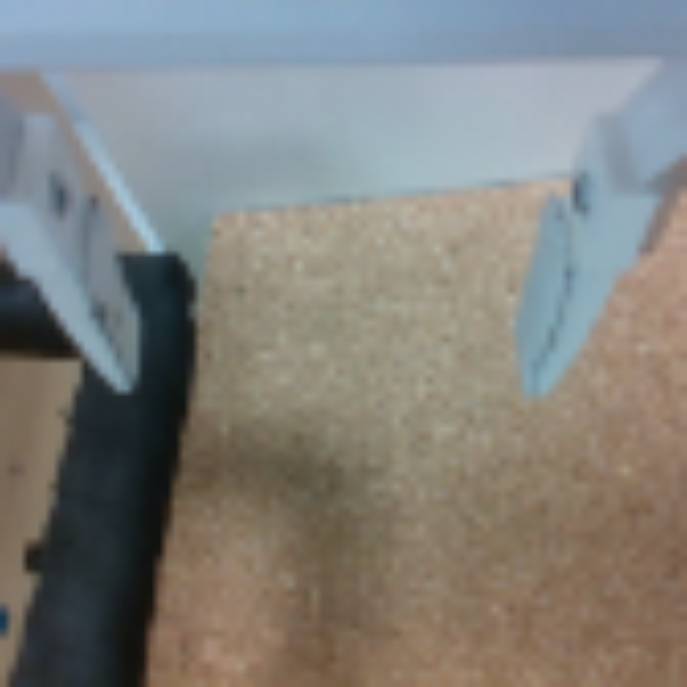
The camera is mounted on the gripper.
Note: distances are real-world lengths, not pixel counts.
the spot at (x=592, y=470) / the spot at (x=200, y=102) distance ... 24 cm
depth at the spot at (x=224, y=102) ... 40 cm
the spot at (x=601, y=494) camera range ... 32 cm
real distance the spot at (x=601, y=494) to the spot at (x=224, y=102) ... 24 cm
